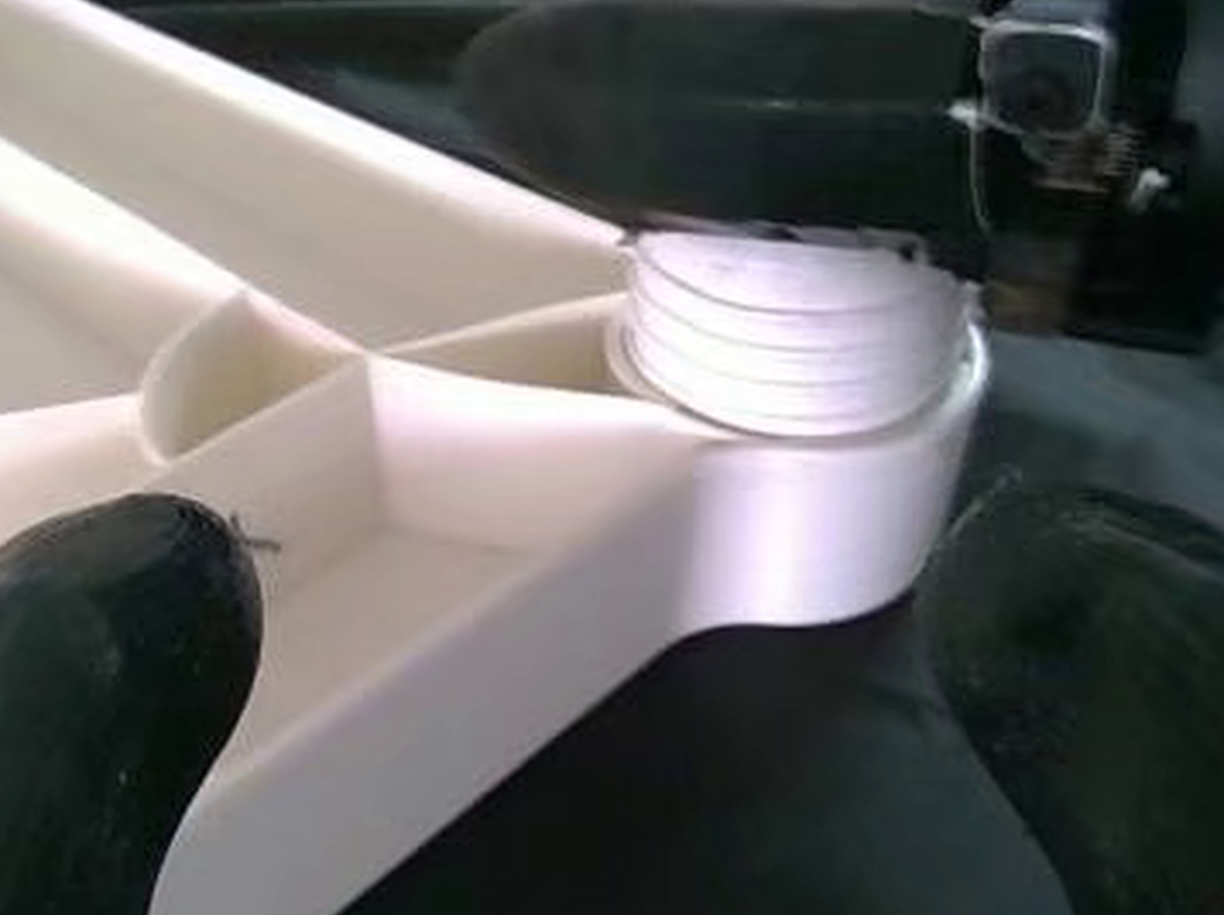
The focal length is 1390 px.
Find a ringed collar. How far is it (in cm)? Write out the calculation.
Pixel: (800, 320)
Endpoints: (616, 326), (958, 351)
Span in pixels = √((958 - 616)² + (351 - 326)²) = 343 px
Real span ≈ 4.8 cm
Distance = focal length × real span / span in pixels = 1390 × 4.8 / 343 = 19.5 cm
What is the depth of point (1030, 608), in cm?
8.6
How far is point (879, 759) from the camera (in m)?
0.195
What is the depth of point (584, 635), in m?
0.196
